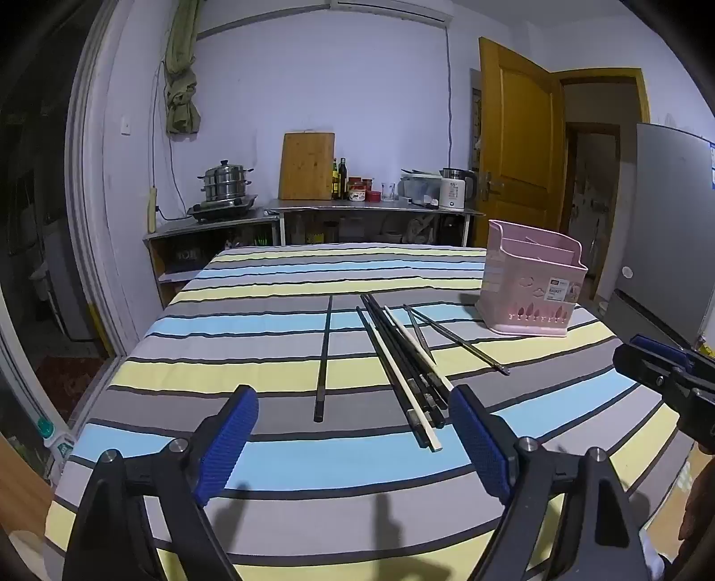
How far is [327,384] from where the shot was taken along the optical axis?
0.846ft

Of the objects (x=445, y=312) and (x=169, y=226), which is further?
(x=169, y=226)

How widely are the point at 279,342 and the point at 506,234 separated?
360 mm

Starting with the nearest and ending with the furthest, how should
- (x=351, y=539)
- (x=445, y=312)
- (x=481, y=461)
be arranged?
(x=481, y=461)
(x=351, y=539)
(x=445, y=312)

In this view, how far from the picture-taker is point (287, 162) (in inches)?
57.60

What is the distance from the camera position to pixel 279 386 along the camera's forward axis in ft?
0.825

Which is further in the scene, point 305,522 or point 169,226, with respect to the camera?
point 169,226

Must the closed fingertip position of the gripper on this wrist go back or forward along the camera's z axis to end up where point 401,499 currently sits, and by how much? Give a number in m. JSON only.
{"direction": "forward", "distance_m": 0.025}

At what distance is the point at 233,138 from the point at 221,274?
1.393 m

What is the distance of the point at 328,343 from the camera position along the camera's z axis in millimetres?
316

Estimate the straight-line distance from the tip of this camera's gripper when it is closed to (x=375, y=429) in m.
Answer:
0.104

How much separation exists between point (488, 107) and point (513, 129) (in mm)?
227

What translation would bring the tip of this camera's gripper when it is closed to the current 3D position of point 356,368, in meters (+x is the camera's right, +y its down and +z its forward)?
(0.003, 0.023, 0.150)

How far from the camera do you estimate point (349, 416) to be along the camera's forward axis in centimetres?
22.4

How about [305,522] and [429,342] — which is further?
[429,342]

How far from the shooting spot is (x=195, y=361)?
273 millimetres

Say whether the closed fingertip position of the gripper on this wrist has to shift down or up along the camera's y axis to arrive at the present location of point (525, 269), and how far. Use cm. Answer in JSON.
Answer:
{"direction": "up", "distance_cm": 8.9}

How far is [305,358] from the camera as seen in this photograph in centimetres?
29.2

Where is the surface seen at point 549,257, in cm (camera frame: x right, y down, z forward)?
(28.8, -8.0, 32.4)

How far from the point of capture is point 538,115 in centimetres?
117.8

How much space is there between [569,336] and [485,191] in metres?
1.404

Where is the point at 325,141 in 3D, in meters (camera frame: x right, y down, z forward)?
(-0.170, -1.030, 1.425)

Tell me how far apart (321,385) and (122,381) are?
23.6 centimetres

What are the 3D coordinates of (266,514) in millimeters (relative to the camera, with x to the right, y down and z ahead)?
(-59, 135, 140)

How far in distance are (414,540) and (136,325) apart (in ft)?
4.803

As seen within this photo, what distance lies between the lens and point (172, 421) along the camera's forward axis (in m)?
0.196

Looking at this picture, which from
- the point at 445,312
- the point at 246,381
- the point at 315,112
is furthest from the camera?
the point at 315,112
